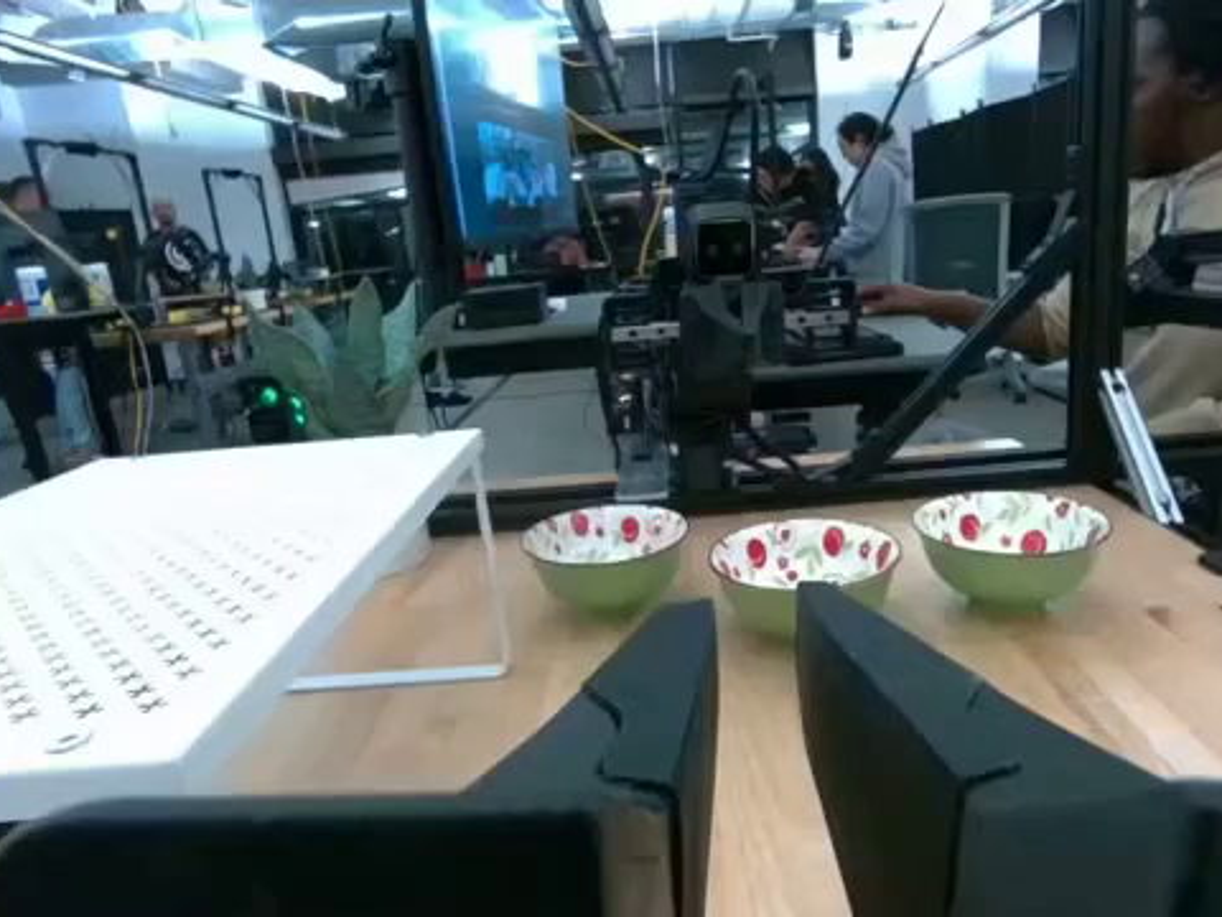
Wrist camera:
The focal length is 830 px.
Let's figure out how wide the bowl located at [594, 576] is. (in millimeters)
97 millimeters
